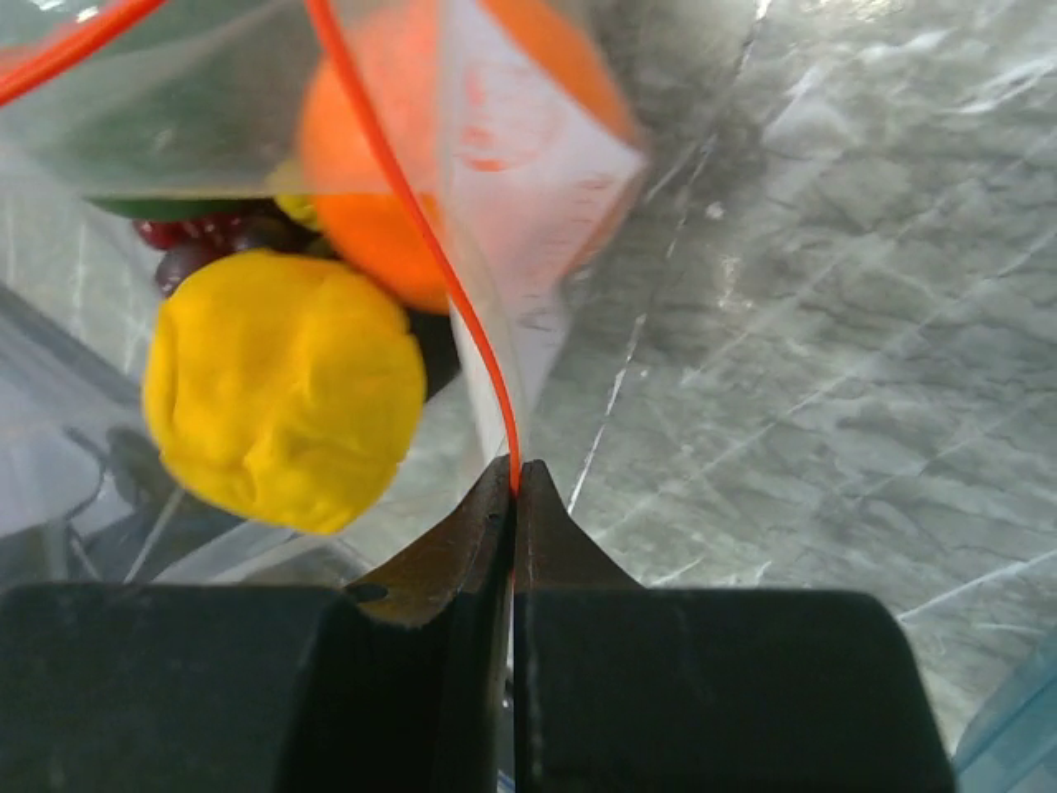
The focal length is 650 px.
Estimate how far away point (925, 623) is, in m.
0.213
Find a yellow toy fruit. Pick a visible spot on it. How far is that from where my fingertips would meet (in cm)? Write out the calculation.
Where the fingertips would meet: pixel (518, 473), depth ≈ 14.9 cm
Yellow toy fruit: pixel (284, 384), depth ≈ 14.9 cm
Ahead = object depth − fingertip depth = 14.9 − 14.9 = 0.0 cm
Right of the fingertips ≈ -5.4 cm
Down from the fingertips ≈ -2.1 cm
Straight-line distance = √(ahead² + right² + down²) = √(0.0² + (-5.4)² + (-2.1)²) = 5.8 cm
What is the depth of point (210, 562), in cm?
43.1
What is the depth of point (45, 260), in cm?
44.7
